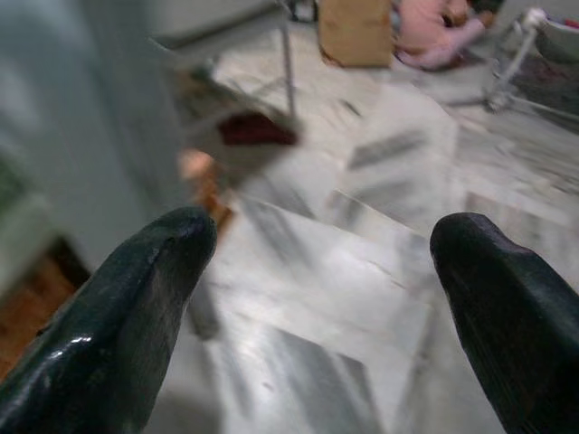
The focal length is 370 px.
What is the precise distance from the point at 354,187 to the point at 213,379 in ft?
2.023

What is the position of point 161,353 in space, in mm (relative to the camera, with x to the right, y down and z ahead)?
(-27, 30, 77)

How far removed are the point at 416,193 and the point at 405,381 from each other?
1.716 feet

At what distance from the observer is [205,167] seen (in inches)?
31.56

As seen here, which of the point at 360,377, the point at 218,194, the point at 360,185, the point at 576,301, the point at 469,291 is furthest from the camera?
the point at 360,185

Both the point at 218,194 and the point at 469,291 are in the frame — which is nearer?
the point at 469,291

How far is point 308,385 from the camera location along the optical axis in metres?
0.726

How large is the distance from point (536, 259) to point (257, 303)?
783 millimetres

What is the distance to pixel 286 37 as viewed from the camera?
94.8cm

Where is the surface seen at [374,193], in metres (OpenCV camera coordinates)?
(0.244, -0.055, 1.043)

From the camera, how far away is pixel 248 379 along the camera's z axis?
0.724 meters

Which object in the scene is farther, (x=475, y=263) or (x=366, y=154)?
(x=366, y=154)

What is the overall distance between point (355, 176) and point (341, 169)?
4.6cm

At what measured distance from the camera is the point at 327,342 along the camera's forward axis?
78.2 centimetres

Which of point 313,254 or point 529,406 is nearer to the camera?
point 529,406

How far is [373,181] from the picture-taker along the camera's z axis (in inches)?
42.13

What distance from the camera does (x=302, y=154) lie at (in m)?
1.116

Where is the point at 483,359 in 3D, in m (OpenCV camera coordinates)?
(0.042, 0.031, 0.078)

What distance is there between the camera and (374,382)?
29.16 inches

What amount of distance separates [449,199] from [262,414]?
0.755 metres

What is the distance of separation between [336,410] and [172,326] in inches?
28.45

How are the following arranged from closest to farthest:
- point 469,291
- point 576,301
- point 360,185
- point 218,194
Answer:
point 576,301, point 469,291, point 218,194, point 360,185

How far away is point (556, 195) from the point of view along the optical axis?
110.2cm
